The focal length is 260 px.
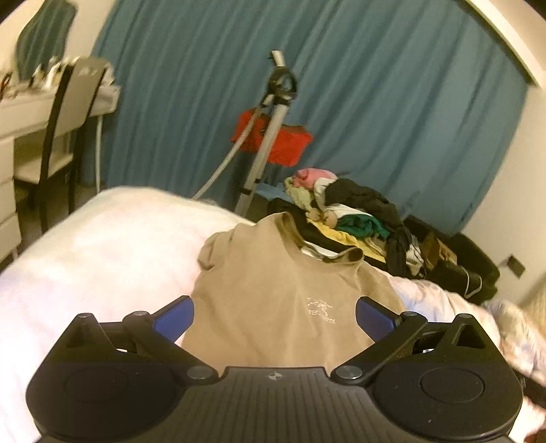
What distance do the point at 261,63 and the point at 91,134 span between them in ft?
4.130

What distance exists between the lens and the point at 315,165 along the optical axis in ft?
5.038

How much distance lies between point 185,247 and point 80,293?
0.669 ft

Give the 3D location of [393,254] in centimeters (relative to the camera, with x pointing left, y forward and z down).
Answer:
(-60.3, 118.5, 10.9)

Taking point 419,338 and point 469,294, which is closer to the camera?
point 419,338

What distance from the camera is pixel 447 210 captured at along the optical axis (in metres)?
1.598

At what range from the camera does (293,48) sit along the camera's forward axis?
1.205 meters

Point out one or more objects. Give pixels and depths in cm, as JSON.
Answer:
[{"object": "white bed", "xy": [102, 256], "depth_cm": 32.3}, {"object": "tan T-shirt", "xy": [273, 300], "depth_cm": 39.8}, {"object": "chair", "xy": [81, 99], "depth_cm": 84.8}]

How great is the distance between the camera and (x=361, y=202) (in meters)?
1.194

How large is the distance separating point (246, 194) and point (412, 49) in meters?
1.385

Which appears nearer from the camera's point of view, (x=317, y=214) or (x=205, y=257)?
(x=205, y=257)

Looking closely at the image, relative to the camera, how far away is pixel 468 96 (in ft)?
3.806

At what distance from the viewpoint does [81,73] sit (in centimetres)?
71.4

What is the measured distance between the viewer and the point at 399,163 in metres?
1.472

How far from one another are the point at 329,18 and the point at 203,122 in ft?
3.348

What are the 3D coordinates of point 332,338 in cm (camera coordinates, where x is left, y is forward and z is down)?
(-9.3, 37.7, 16.9)

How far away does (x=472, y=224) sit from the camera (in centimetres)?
160.3

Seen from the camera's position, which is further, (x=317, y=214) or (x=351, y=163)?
(x=351, y=163)
